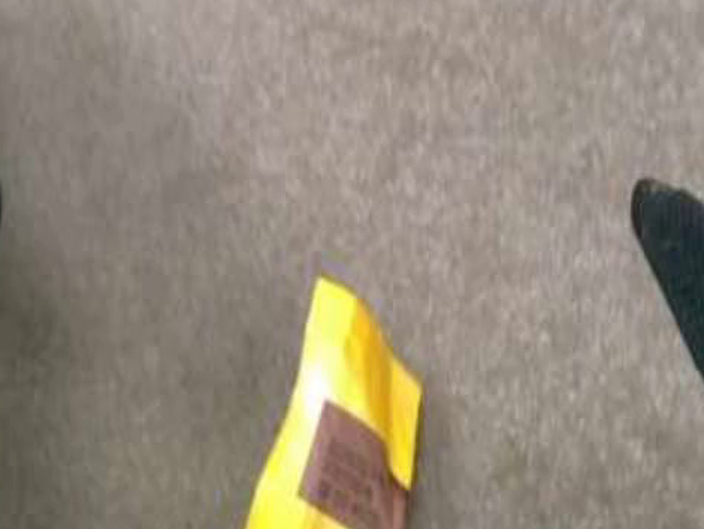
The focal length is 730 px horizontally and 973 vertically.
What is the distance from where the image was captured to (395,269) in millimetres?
301

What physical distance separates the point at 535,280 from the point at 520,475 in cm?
5.7

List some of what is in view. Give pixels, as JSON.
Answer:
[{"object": "yellow snack wrapper", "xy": [334, 511]}]

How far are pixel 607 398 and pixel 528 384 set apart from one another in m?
0.029

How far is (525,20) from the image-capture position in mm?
320

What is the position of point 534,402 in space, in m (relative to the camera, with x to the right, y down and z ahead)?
(0.068, 0.039, 0.295)

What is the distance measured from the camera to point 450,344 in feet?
0.973

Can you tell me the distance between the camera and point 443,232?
11.95 inches

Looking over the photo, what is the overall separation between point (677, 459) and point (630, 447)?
0.65 inches

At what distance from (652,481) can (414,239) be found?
0.108 meters

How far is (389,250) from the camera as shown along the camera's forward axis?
30.2 centimetres

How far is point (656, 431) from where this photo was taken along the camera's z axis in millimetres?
293

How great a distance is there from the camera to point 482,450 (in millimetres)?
291

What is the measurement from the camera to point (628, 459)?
11.48 inches

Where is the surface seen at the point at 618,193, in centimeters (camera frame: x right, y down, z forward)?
(10.4, -2.2, 30.6)
